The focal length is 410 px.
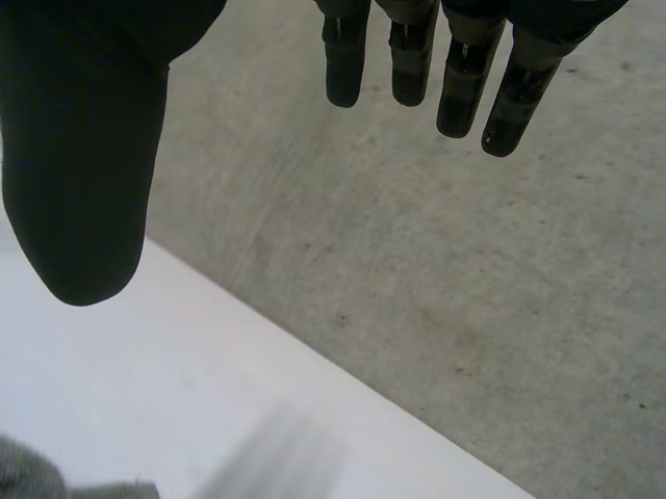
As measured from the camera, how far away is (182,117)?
73.5 centimetres

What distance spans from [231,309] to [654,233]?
635 mm

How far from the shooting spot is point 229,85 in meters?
0.70

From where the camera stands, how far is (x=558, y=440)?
61.4 centimetres

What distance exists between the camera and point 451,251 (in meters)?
0.63

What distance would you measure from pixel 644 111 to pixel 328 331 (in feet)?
1.81

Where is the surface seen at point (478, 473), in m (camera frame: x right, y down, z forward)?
(0.226, 0.347, 0.619)

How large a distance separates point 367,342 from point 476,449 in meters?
0.24

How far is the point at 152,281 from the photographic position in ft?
2.16

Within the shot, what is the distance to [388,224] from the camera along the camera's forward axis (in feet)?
2.14

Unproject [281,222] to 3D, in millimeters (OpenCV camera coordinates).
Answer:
(-82, -39, 703)

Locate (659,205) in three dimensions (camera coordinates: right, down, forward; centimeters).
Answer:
(44.2, -5.5, 54.4)

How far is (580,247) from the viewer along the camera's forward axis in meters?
0.58

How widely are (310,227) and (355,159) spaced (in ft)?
0.44

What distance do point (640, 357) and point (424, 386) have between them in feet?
1.01

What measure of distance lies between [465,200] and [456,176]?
0.127ft

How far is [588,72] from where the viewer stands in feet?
1.81

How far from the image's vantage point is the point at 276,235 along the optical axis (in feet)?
2.32
